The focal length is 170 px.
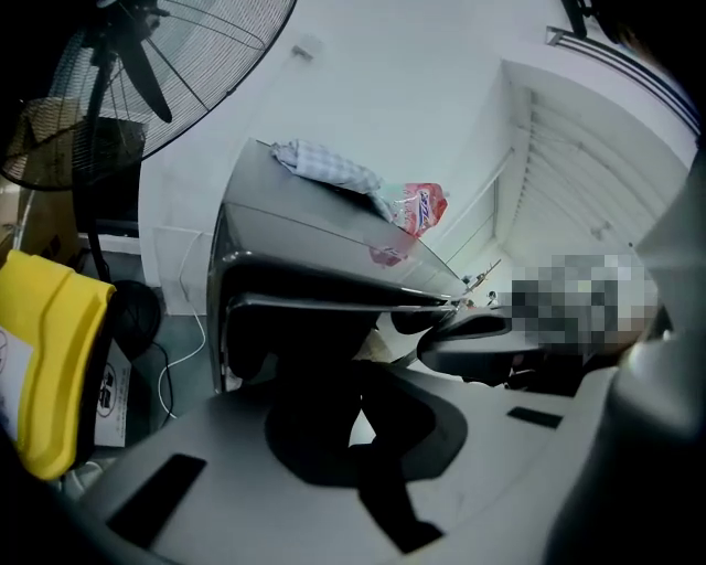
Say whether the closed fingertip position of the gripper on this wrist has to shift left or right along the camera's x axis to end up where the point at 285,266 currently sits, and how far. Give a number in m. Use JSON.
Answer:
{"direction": "left", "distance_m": 0.034}

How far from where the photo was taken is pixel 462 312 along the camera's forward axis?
167 millimetres

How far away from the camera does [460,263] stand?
3898mm

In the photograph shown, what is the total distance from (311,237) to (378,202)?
0.982ft

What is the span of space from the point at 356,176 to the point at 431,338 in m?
0.254

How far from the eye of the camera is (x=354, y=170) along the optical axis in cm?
23.8

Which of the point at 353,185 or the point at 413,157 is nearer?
the point at 353,185

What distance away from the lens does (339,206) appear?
0.595 feet

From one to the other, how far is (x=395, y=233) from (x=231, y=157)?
0.668m

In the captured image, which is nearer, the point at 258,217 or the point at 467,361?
the point at 258,217

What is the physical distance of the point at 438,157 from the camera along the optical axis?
3.047ft

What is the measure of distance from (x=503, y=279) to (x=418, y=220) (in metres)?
5.136

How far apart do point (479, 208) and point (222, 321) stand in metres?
3.270

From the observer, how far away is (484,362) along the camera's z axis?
10.0cm

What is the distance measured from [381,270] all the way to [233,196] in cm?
9.6

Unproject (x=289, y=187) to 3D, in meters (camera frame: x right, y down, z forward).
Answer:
(-0.058, -0.081, 0.127)

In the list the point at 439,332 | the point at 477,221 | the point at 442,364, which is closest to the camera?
the point at 442,364

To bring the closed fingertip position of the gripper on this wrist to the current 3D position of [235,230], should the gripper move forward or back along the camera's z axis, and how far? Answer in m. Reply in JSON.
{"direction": "back", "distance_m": 0.060}

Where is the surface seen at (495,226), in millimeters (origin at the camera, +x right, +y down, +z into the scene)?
(3582, -1391, 3432)

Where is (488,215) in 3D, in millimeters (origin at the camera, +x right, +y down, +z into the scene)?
(2662, -1318, 2725)

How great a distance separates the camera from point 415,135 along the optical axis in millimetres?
732

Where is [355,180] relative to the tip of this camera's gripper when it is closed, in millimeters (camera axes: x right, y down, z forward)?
(-10, -217, 136)

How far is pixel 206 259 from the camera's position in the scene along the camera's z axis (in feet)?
1.645

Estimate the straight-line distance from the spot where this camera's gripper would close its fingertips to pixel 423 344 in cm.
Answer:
5.6

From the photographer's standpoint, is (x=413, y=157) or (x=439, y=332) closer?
(x=439, y=332)

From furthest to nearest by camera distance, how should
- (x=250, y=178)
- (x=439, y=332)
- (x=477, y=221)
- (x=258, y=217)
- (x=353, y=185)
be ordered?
(x=477, y=221), (x=353, y=185), (x=439, y=332), (x=250, y=178), (x=258, y=217)

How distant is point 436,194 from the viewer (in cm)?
48.8
